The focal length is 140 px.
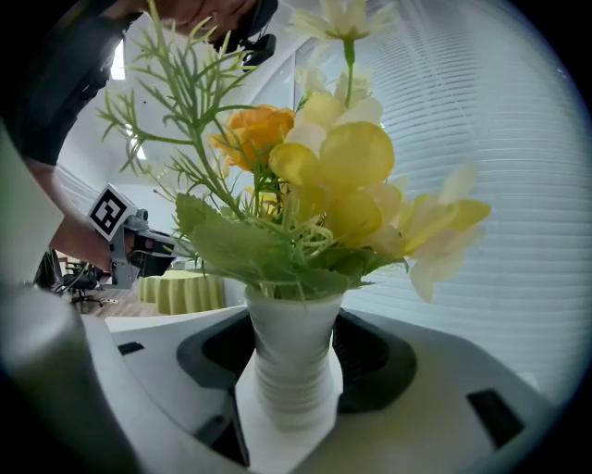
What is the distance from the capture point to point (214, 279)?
1.111m

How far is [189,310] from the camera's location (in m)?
0.833

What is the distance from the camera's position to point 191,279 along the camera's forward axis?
0.895 meters

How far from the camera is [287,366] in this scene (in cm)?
8.9
